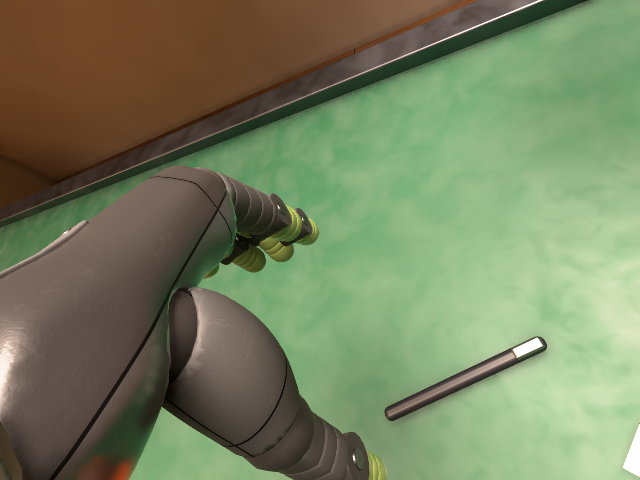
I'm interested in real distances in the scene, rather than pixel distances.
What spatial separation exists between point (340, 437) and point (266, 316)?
342mm

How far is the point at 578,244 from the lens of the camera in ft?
1.08

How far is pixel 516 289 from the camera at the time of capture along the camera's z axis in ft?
1.12

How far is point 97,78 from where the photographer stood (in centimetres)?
199.3

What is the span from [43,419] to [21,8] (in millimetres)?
2173

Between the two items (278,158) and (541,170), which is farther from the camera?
(278,158)

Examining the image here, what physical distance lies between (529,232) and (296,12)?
1.53 metres

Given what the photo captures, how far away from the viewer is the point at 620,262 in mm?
310

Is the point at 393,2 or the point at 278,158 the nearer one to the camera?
the point at 278,158

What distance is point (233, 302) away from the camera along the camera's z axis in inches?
4.17

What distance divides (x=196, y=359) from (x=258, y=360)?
0.01 m

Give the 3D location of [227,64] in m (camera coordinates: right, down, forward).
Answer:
(-0.402, -0.763, 1.860)

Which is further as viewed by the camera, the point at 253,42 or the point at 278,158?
the point at 253,42

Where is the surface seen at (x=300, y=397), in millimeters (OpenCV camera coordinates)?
(-6, 46, 124)

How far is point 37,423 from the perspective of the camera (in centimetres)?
6.3

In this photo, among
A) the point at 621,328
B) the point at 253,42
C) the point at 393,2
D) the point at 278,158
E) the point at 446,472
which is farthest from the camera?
the point at 253,42

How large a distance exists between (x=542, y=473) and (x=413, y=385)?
106 mm

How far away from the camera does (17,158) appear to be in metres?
2.68

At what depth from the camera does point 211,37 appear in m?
1.74

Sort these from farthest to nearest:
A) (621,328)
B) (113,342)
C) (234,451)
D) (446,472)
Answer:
(446,472), (621,328), (234,451), (113,342)

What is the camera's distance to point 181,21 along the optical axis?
1676 millimetres

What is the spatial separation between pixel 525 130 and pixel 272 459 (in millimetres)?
376

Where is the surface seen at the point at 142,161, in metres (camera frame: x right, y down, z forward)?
(-0.298, -0.132, 0.718)
